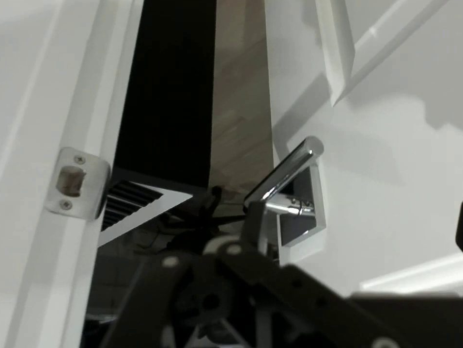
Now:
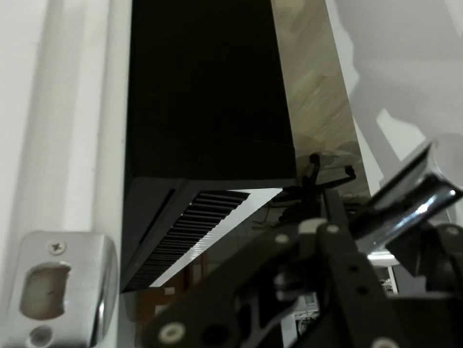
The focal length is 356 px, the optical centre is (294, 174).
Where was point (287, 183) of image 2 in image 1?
[198, 193]
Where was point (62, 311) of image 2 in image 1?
[78, 195]
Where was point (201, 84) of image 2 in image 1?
[145, 93]
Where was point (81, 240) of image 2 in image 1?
[93, 160]
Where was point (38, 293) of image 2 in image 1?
[67, 181]
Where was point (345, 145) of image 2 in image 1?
[247, 184]
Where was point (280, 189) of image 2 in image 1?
[190, 196]
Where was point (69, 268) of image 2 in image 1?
[84, 173]
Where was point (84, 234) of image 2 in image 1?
[96, 157]
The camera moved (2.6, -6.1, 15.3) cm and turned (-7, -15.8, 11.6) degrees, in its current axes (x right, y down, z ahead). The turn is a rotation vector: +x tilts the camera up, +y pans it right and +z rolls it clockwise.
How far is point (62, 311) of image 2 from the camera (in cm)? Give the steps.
Match in image 1: (78, 195)
Lens distortion: small
Corrected for the turn = (78, 195) rotated by (7, 15.8, -11.6) degrees = (199, 180)
Disparity in x = 199 - 62 = 137 px
Pixels from centre = 199 - 294 = -95 px
Depth = (focal length * move right - pixels from centre * move ahead) / disparity = (356 * 2.6 - (-95) * 15.3) / 137 = (925.6 - (-1453.5)) / 137 = 2379.1 / 137 = 17.4 cm
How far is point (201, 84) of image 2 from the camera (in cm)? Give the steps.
Match in image 1: (145, 93)
Lens distortion: small
Corrected for the turn = (145, 93) rotated by (7, 15.8, -11.6) degrees = (231, 75)
Disparity in x = 231 - 201 = 30 px
Pixels from centre = 231 - 294 = -63 px
Depth = (focal length * move right - pixels from centre * move ahead) / disparity = (356 * 2.6 - (-63) * 15.3) / 30 = (925.6 - (-963.9)) / 30 = 1889.5 / 30 = 63.0 cm
